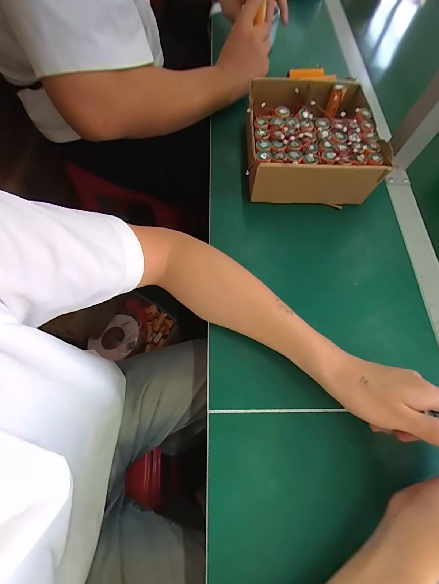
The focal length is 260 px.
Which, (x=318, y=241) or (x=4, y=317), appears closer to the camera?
(x=4, y=317)

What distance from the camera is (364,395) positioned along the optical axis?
0.832ft

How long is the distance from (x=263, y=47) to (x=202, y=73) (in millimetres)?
120

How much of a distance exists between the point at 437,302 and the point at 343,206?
0.622 feet

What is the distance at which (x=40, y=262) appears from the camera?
20.9cm

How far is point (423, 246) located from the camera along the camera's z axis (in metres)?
0.39

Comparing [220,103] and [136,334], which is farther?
[136,334]

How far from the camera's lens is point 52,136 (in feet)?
1.82

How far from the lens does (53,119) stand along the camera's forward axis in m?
0.50

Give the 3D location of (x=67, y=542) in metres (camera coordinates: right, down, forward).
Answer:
(-0.170, 0.282, 0.291)

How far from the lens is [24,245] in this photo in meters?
0.20

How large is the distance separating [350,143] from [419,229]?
0.17 meters

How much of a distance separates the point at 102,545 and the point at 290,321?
42.5 centimetres

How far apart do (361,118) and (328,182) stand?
0.375 ft

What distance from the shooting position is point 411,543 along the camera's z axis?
21.5 centimetres

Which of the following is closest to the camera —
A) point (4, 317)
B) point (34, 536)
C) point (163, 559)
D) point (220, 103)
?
point (4, 317)

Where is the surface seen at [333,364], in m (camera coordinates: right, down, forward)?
(0.121, 0.077, 0.275)

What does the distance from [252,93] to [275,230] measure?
216mm

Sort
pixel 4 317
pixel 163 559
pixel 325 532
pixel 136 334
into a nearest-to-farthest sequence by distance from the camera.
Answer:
pixel 4 317 < pixel 325 532 < pixel 163 559 < pixel 136 334

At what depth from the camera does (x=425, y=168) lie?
950mm

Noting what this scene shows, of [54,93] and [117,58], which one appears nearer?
[54,93]

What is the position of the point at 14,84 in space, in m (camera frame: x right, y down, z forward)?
(-0.403, -0.409, 0.511)

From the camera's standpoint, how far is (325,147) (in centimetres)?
35.9
